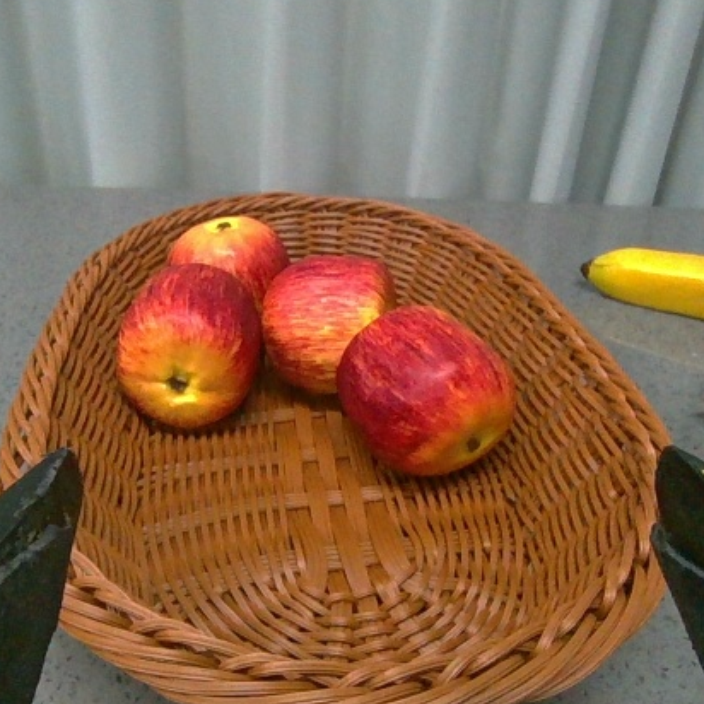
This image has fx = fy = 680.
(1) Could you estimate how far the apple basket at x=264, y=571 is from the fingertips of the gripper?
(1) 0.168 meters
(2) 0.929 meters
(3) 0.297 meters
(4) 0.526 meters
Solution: 1
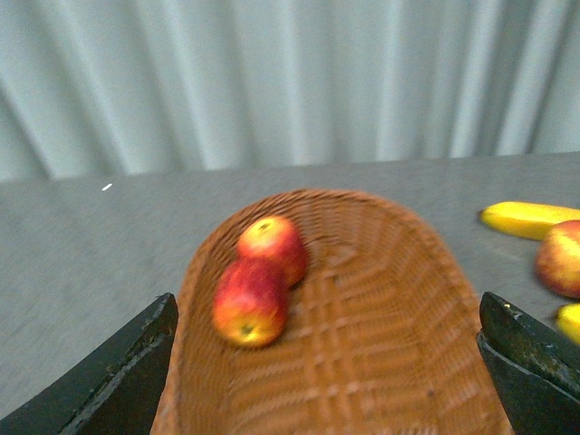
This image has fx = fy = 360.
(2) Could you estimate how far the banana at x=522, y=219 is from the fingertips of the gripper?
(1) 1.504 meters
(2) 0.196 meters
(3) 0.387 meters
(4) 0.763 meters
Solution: 3
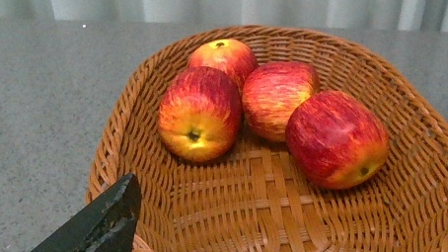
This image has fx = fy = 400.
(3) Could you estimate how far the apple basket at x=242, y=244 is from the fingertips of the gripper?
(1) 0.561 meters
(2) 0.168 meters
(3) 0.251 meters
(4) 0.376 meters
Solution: 2
